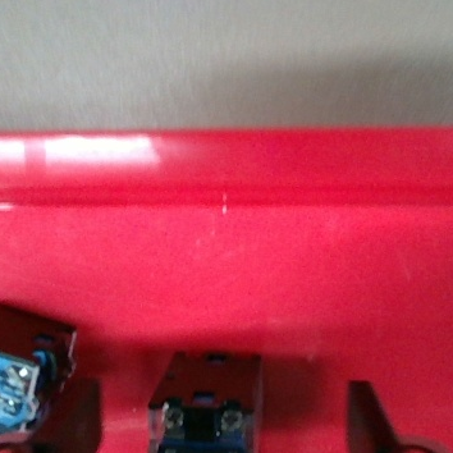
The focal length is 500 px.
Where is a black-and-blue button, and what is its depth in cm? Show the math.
Location: (206, 428)
Opposite edges: (149, 441), (255, 441)
Size in pixels = 255 − 149 = 106 px
True size ≈ 2.9 cm
Distance = focal length × true size ÷ size in pixels = 500 × 2.9 ÷ 106 = 13.7 cm
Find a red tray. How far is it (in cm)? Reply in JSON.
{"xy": [225, 160], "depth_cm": 12.3}
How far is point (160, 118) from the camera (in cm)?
15.2
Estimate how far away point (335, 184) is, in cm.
12.3
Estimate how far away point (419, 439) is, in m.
0.161
